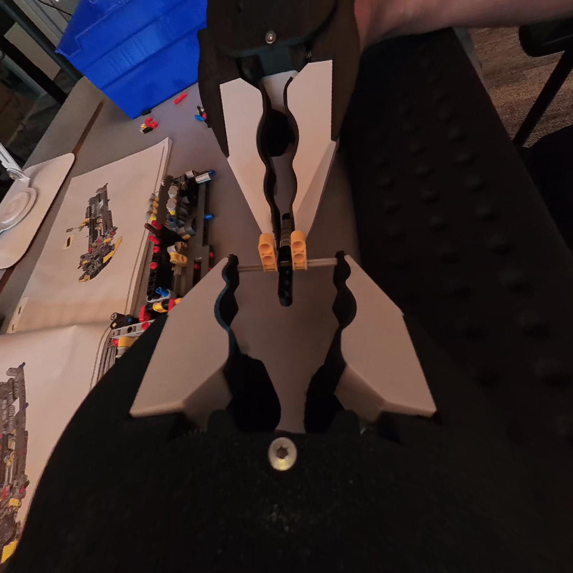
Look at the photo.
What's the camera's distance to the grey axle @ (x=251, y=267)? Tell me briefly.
The depth of the grey axle @ (x=251, y=267) is 13.6cm.
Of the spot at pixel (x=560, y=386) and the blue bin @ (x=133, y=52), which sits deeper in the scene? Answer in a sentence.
Of the spot at pixel (x=560, y=386) and the blue bin @ (x=133, y=52), the camera is farther from the blue bin @ (x=133, y=52).
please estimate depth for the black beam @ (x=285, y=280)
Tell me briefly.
Measured from the camera, the black beam @ (x=285, y=280) is 13.5cm away.
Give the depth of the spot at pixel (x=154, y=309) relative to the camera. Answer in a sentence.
From the lens, the spot at pixel (x=154, y=309) is about 19.4cm away.
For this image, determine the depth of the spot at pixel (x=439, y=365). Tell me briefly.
The spot at pixel (x=439, y=365) is at a depth of 7.3cm.
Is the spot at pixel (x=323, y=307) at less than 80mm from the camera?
no
